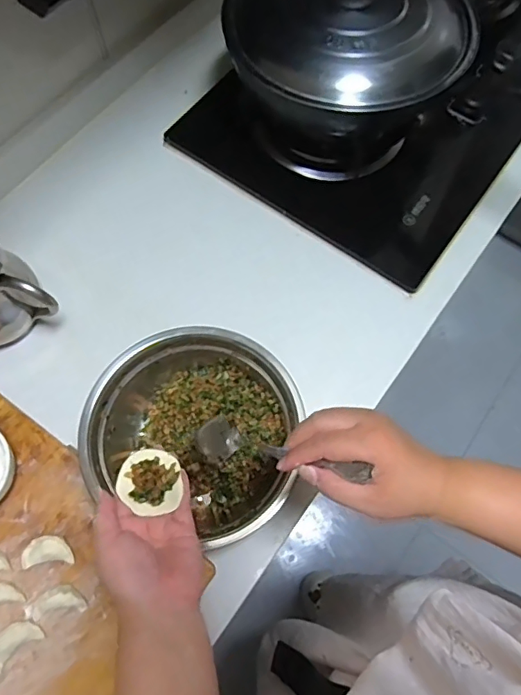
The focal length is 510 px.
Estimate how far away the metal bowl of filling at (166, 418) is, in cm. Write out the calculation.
Edge pixels: (80, 415), (303, 415)
Real size across the view ≈ 25.2 cm
Apparent size = 303 - 80 = 223 px
Depth = focal length × real size / apparent size = 510 × 25.2 / 223 = 57.6 cm
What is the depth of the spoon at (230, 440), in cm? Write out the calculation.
Edge pixels: (195, 441), (373, 466)
Real size across the view ≈ 14.5 cm
Apparent size = √((373 - 195)² + (466 - 441)²) = 180 px
Depth = focal length × real size / apparent size = 510 × 14.5 / 180 = 41.1 cm
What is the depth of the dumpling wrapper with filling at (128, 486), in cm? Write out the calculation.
Edge pixels: (149, 448), (149, 517)
Real size across the view ≈ 6.0 cm
Apparent size = 517 - 448 = 69 px
Depth = focal length × real size / apparent size = 510 × 6.0 / 69 = 44.3 cm
